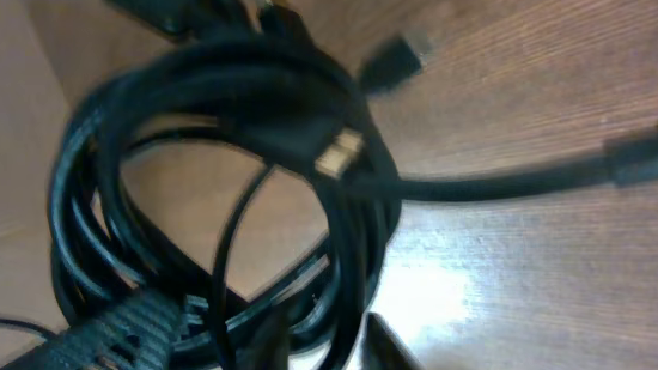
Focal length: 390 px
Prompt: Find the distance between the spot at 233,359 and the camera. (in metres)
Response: 0.130m.

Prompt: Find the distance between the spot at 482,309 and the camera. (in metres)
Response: 0.232m.

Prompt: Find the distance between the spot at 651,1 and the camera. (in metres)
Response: 0.137m.

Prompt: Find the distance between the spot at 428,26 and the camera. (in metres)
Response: 0.197m.

